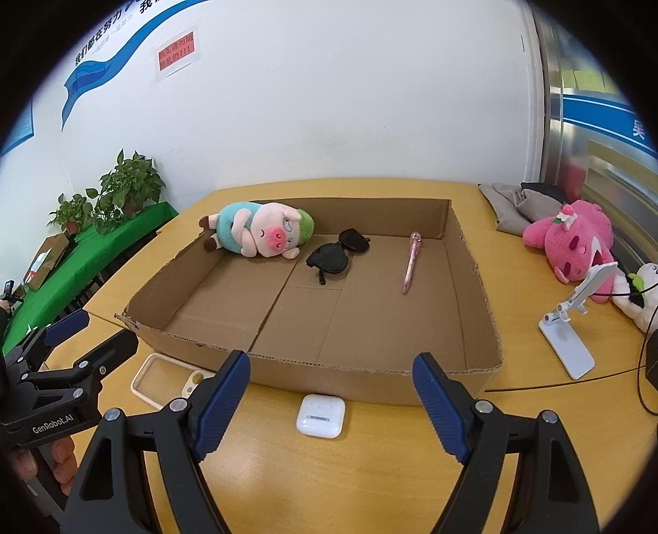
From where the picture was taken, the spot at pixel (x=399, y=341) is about 11 in away.
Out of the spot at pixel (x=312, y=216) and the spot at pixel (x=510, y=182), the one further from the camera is the spot at pixel (x=510, y=182).
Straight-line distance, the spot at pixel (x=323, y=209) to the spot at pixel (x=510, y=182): 31 in.
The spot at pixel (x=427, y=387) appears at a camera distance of 4 in.
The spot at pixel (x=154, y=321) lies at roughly 13 in from the camera.
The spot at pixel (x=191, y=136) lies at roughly 34 in from the camera.
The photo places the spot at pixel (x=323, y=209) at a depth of 19 in.
